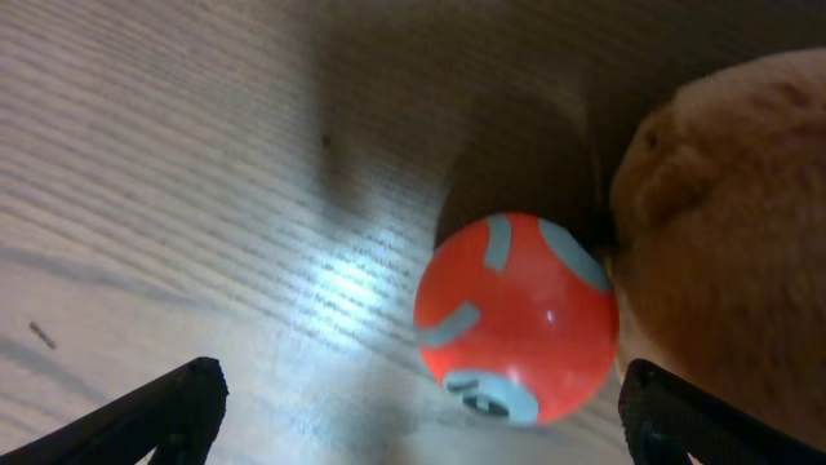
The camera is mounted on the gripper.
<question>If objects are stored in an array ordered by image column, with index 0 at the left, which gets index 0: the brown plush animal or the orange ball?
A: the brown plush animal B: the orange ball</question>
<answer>B</answer>
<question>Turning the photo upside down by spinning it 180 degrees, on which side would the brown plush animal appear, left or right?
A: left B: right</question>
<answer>A</answer>
